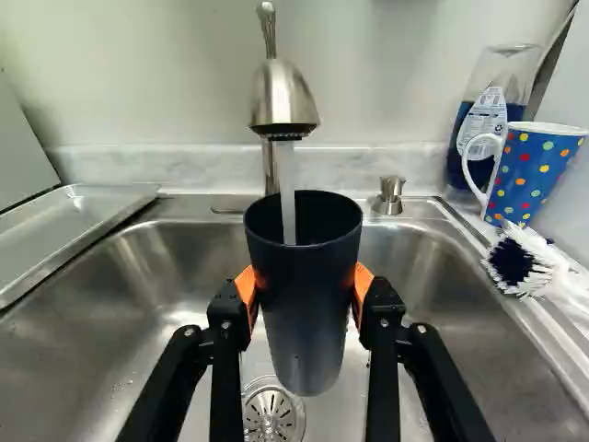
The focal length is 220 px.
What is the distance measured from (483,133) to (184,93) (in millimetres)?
510

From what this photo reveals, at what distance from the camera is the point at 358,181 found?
45.6 cm

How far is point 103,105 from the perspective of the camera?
426 millimetres

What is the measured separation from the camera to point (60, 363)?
0.265 m

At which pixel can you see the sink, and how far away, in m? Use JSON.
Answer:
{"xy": [101, 323], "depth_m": 0.320}

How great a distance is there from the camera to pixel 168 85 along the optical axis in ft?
1.325

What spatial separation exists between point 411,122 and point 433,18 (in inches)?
5.96

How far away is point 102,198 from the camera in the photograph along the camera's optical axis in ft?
1.521

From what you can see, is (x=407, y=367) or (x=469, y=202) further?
(x=469, y=202)

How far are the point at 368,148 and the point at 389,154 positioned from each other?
0.043m

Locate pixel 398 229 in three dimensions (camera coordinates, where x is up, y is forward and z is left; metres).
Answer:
(0.001, 0.360, -0.156)

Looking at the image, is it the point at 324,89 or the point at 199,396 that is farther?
the point at 324,89

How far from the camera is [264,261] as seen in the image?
0.386 feet

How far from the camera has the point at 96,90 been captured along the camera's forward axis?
1.354 feet

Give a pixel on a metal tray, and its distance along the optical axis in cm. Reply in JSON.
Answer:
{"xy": [91, 215], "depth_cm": 40.9}

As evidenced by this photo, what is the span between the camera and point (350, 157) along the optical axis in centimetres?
43.4

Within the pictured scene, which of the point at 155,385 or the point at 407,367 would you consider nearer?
the point at 155,385

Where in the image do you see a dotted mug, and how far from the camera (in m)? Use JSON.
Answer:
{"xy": [532, 175], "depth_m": 0.280}

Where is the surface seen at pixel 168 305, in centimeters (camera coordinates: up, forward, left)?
(-14.8, 43.0, 26.5)

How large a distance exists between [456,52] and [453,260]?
1.132 ft

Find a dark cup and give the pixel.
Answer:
(306, 304)
